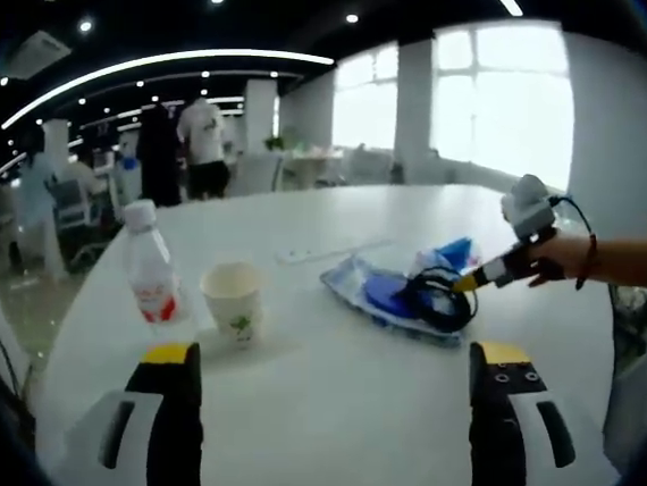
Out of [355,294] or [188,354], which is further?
[355,294]

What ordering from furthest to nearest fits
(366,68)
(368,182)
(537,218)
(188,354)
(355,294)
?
(366,68) > (368,182) > (355,294) > (537,218) > (188,354)

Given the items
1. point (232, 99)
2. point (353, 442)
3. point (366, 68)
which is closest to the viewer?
point (353, 442)

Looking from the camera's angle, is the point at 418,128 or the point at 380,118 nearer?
the point at 418,128

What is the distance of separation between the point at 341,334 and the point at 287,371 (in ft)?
0.274

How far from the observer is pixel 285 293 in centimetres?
35.3

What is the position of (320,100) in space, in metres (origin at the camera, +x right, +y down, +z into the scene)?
(-0.086, -3.051, 4.521)

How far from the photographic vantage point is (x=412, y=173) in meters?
1.436

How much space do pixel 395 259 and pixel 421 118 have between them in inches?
112.35

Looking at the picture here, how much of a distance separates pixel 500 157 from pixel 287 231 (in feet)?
7.746

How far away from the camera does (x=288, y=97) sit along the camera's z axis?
5.673 meters

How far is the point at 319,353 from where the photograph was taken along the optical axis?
24.9cm

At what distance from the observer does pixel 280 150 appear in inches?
132.25

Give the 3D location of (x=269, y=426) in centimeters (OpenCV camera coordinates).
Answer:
(-4.9, 16.1, 16.2)

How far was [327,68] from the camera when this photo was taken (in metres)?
4.117

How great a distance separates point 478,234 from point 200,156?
2.456 metres

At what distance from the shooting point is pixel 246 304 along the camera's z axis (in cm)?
22.5

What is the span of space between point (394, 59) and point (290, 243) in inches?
142.88

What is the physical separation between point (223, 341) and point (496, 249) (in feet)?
2.131

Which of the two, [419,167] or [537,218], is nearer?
[537,218]

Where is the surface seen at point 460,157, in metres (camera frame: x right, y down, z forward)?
(1.526, -0.967, 2.263)

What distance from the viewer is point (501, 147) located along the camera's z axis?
1.768 meters

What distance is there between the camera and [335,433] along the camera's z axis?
0.522 feet
